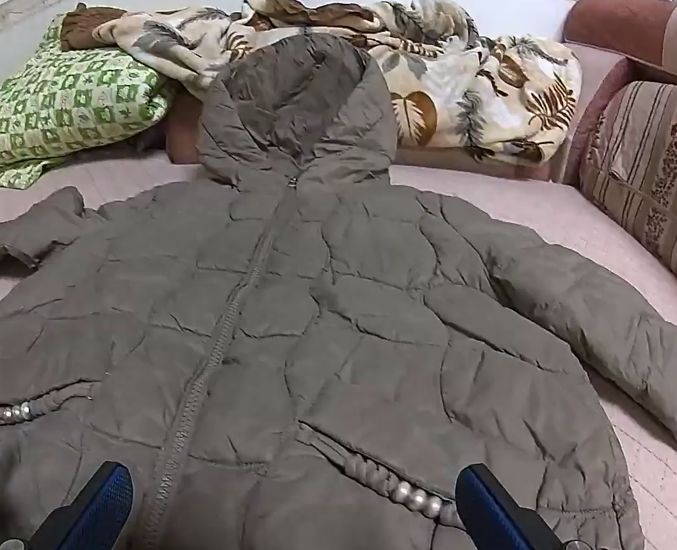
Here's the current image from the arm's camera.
Judging from the image, how far is the green checked pillow located at (63, 108) from the pink quilted cover located at (588, 242) (millimeters)? A rough figure will do. Return JSON.
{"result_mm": 920}
Judging from the image, how far is the spot at pixel (234, 120) from the spot at pixel (407, 258) (millimeters)? A rough figure will do. Return JSON.
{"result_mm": 334}
Judging from the image, how far is the spot at pixel (230, 18) from the spot at pixel (167, 312) (millimeters)? A rough figure will do. Return JSON.
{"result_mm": 771}
Judging from the image, how far is the spot at pixel (558, 493) from the spot at pixel (81, 128) (millimeters)? A rough figure will do. Return JSON.
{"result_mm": 841}
What's the depth to the pink quilted cover located at (588, 242) (millimeters)? A rough figure will do. Return JSON.
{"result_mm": 509}
